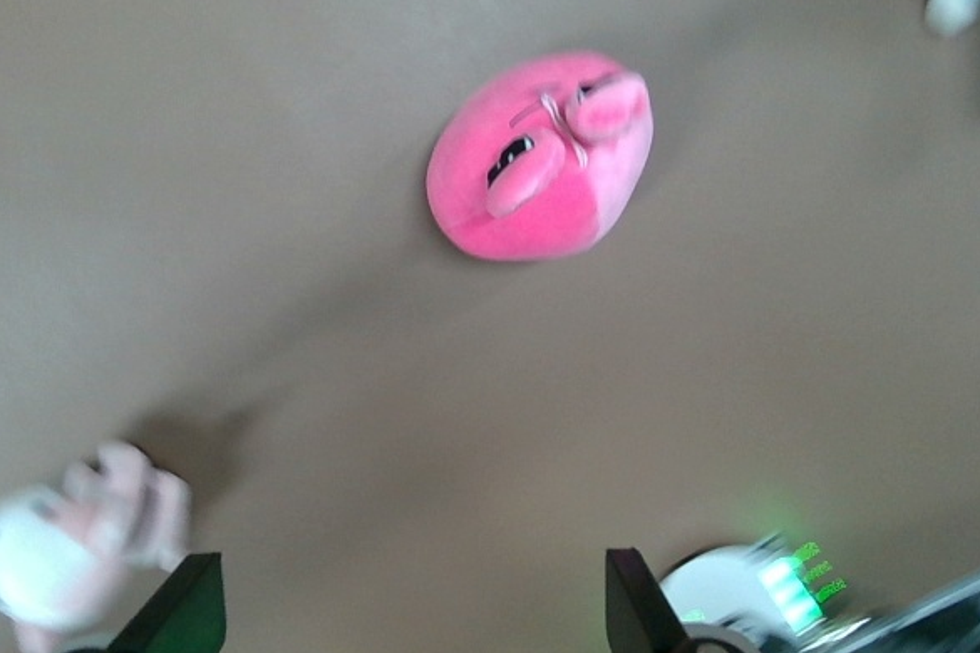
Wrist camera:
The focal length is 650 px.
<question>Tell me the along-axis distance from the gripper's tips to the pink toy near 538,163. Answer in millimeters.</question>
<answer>260 mm.</answer>
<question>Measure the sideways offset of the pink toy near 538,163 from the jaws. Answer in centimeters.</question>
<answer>Right 6.4 cm.</answer>
